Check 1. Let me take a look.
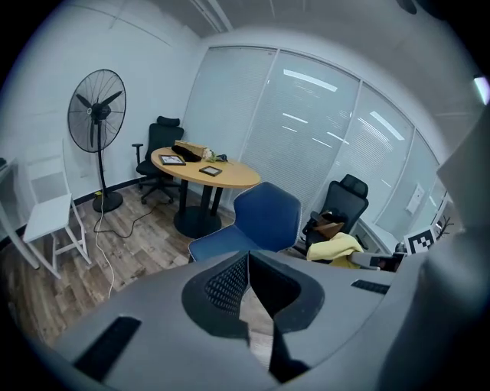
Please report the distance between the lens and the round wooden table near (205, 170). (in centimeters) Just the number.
70.7
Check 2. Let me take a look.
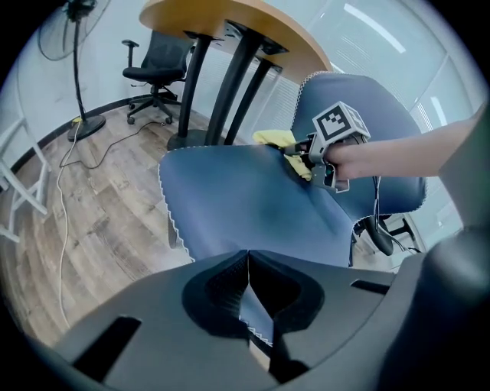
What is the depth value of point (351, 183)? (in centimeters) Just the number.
25.6
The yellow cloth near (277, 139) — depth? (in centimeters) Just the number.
29.9
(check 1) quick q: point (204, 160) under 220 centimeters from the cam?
Yes
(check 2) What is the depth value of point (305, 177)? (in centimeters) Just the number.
26.7
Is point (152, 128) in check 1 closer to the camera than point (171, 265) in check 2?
No
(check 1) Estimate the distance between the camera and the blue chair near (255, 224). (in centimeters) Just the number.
71.2
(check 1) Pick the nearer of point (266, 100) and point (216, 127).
point (266, 100)
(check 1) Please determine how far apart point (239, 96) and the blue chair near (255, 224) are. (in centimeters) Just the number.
145.2
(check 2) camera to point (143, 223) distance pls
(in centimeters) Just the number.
40.0
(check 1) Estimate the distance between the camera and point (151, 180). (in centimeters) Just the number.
141.9
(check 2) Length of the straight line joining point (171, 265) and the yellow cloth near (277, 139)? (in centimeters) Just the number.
58.4
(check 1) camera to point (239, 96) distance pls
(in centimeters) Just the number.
113.6
